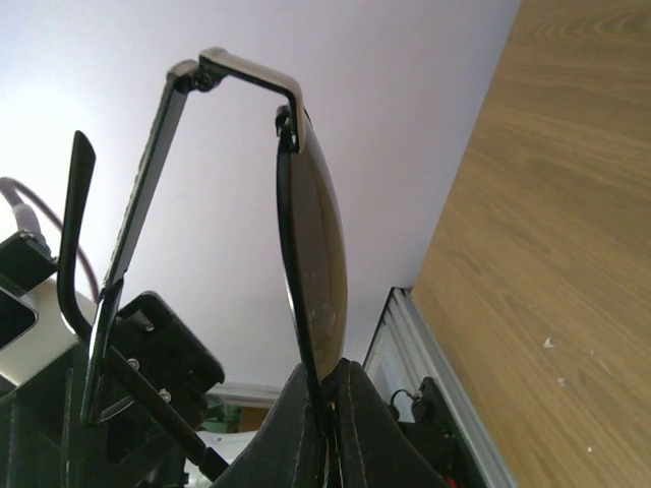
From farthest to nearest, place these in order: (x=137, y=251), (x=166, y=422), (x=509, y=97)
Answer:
(x=137, y=251) > (x=509, y=97) > (x=166, y=422)

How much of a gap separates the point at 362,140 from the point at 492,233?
0.243m

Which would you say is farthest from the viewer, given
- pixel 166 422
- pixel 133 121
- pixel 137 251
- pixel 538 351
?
pixel 137 251

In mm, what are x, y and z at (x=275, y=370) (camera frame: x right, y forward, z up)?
(-106, 808, -254)

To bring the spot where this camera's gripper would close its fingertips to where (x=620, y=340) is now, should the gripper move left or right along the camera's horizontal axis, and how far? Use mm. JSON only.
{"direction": "right", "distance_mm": 226}

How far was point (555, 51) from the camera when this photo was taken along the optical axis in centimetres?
43.0

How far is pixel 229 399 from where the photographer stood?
0.772m

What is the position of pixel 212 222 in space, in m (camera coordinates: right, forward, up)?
(-0.187, 0.647, 0.038)

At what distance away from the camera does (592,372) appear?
32.2cm

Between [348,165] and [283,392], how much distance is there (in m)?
0.575

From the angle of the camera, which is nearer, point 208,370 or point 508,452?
point 208,370

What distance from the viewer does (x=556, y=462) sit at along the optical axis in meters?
0.339

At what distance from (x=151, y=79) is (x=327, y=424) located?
0.585 meters

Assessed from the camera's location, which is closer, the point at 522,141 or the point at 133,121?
the point at 522,141

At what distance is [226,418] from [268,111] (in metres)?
0.555

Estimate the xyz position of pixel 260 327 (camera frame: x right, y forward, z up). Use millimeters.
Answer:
(-125, 754, -156)

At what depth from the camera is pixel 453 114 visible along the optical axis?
0.605 metres

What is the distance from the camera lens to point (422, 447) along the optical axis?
0.460 metres

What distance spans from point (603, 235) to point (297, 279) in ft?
1.163

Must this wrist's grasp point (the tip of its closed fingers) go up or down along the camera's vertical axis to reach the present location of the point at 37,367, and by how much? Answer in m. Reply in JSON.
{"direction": "down", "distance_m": 0.024}

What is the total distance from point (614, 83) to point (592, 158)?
2.60 inches

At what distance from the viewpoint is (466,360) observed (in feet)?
1.621

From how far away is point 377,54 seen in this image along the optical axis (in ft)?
1.837

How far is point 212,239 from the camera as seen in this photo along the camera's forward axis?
0.660 metres

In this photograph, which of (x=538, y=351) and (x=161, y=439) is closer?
(x=161, y=439)

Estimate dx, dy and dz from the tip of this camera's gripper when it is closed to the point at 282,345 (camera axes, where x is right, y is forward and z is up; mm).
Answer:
(-88, 684, -162)

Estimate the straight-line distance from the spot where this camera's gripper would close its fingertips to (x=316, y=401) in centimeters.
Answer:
2.1
